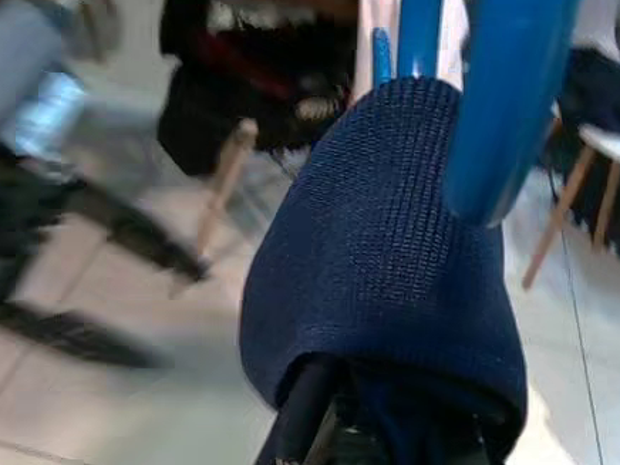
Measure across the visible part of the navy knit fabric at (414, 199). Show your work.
Actual size ~ 4.6 cm
Edges: (383, 360), (438, 81)
Size in the image = sqrt((438 - 383)**2 + (360 - 81)**2) = 284 px
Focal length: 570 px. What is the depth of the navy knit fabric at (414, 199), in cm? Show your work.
Depth = focal length * actual size / size in the image = 570 * 4.6 / 284 = 9.2 cm
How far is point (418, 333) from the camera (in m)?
0.087
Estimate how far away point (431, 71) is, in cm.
11.2
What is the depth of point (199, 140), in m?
0.931
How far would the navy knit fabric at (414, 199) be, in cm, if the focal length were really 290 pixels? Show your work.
Depth = focal length * actual size / size in the image = 290 * 4.6 / 284 = 4.7 cm
